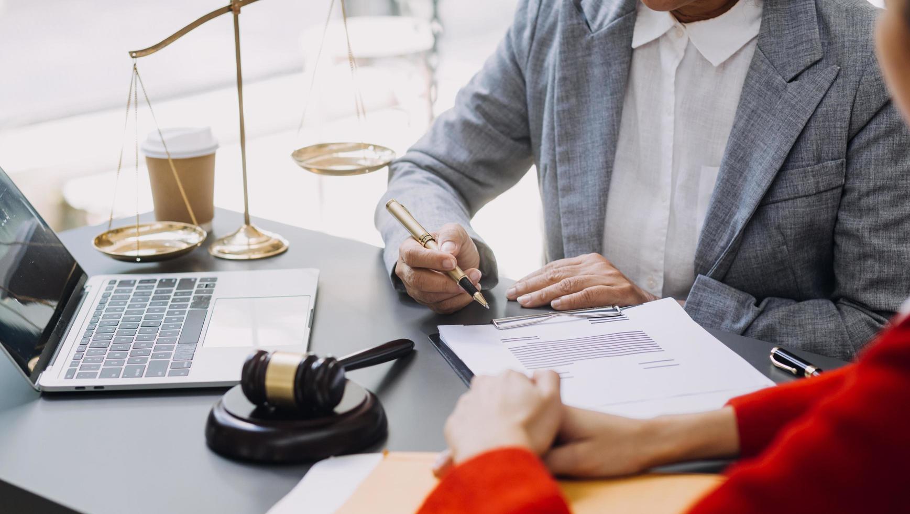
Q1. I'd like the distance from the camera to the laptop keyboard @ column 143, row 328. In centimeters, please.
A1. 104.7 centimeters

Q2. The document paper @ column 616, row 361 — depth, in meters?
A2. 0.991 meters

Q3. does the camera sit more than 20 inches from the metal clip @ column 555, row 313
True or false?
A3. True

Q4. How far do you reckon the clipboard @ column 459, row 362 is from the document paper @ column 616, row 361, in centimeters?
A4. 13.0 centimeters

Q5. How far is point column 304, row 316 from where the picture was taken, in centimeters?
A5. 108.8 centimeters

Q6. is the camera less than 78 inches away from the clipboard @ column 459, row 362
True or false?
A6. True

